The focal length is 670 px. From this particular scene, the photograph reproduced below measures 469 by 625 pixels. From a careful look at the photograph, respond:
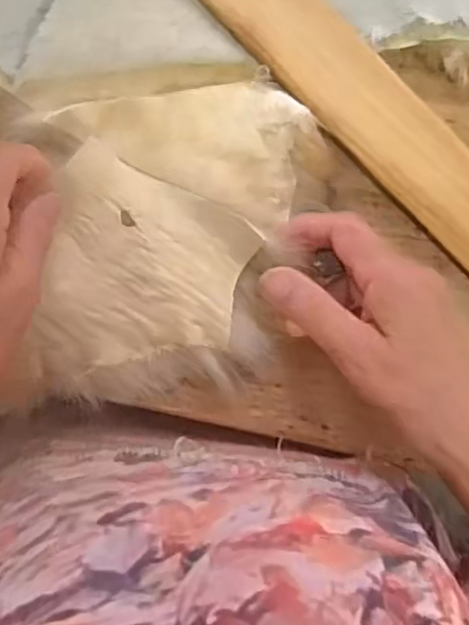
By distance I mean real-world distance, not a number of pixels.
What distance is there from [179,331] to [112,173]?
0.095 m

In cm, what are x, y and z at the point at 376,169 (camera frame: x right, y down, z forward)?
(8.2, -8.4, 38.5)

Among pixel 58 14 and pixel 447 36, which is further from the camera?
pixel 447 36

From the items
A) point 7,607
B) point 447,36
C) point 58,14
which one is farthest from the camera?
point 447,36

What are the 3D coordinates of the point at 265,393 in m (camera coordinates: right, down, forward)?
(0.017, 0.044, 0.405)

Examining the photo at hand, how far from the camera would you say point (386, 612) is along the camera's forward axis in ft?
0.815

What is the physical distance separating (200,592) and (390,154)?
25.0cm

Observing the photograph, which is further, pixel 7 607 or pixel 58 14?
pixel 58 14

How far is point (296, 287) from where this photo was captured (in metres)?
0.326

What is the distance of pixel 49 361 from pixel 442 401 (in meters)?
0.196

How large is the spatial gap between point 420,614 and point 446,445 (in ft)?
0.258

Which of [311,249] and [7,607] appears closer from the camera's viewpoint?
[7,607]

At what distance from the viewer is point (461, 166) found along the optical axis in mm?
386

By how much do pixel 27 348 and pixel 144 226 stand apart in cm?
9.0

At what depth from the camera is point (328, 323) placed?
322 mm

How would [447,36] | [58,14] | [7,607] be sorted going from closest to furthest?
[7,607] → [58,14] → [447,36]

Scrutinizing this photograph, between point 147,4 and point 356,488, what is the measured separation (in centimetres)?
26.8

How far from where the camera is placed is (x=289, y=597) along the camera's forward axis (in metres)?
0.229

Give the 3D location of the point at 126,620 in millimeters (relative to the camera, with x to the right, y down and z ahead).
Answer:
(-36, 98, 239)

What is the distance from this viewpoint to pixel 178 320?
37.8 centimetres

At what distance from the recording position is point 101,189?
35.1 cm

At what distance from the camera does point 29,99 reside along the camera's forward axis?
0.353m

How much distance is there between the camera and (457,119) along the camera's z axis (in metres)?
0.401
